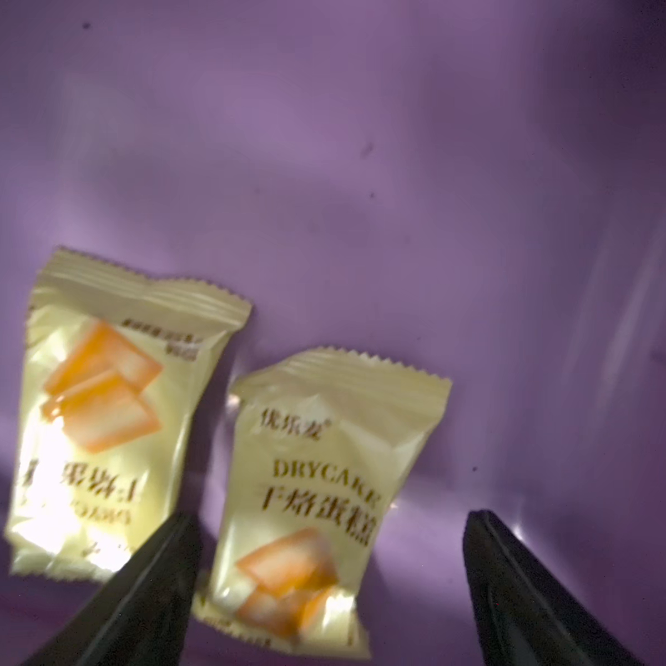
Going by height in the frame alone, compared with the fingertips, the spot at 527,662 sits lower.
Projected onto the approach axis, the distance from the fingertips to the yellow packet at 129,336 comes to 24 millimetres.
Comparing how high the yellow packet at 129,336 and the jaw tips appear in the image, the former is higher.
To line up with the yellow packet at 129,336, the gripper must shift left.
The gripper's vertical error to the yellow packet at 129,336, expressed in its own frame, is 43 millimetres up.
